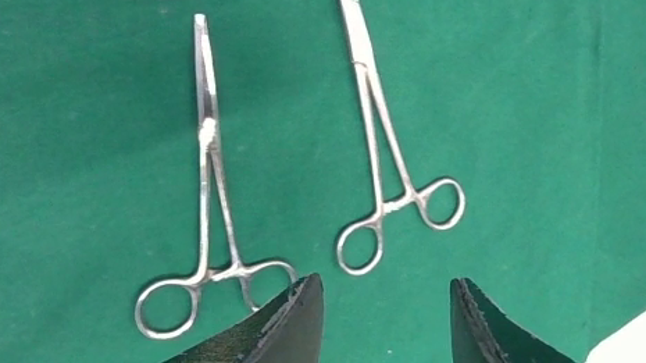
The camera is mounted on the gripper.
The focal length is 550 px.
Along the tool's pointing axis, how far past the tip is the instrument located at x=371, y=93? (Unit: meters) It's 0.100 meters.
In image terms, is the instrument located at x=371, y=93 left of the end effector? Yep.
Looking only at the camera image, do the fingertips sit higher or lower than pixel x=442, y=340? The fingertips are higher in the camera image.
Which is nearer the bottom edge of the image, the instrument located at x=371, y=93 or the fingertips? The fingertips are closer to the bottom edge than the instrument located at x=371, y=93.
